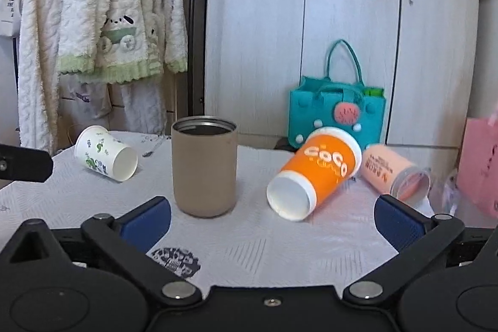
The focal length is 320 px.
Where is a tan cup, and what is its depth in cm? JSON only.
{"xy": [204, 167], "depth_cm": 32.4}
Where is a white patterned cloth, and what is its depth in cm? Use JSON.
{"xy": [259, 248], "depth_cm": 30.5}
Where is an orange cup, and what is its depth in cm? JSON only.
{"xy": [315, 171], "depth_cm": 35.9}
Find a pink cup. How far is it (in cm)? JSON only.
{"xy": [393, 173], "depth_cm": 38.5}
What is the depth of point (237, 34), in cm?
108.7
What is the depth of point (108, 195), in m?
0.368
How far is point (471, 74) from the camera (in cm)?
105.1
